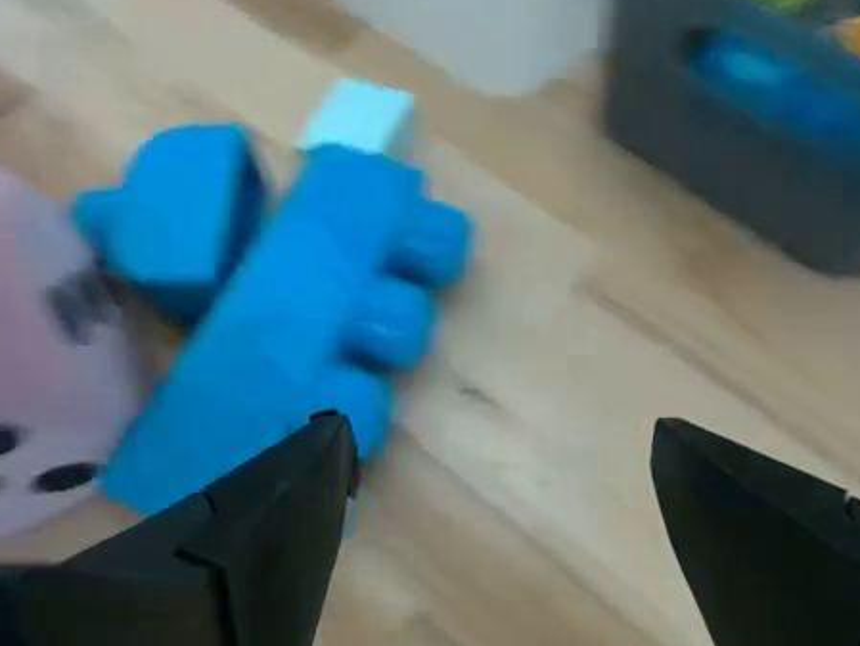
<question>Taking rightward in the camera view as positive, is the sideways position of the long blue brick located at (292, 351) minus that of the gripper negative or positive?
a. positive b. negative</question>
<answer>b</answer>
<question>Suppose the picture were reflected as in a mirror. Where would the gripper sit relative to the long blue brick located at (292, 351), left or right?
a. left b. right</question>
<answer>a</answer>
